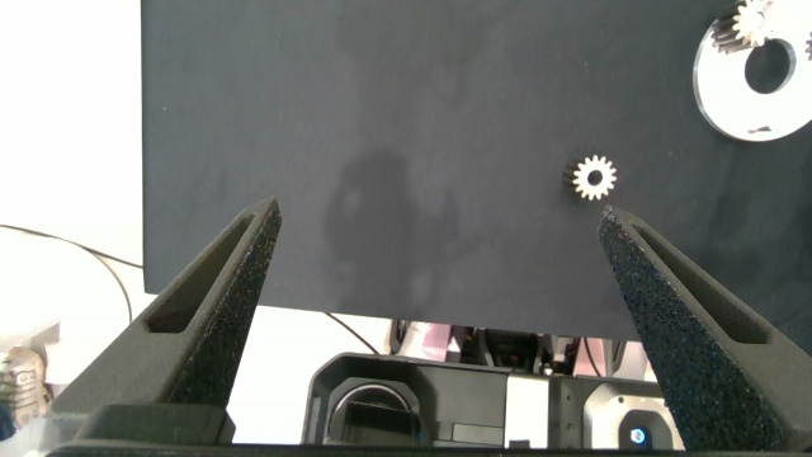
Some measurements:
(1) After exchanging the two side halves of this picture, would the right half contain the larger gear @ (742,29)?
Solution: No
(2) A curtain drawn sideways across the camera's view hides the smaller gear @ (590,177) sooner than the larger gear @ (742,29). Was it drawn from the right or left?
Solution: Left
(3) Suppose you tipped the photo onto its side so its top edge faced right. Which of the larger gear @ (742,29) or the smaller gear @ (590,177) would sit nearer the left edge?
Solution: The smaller gear
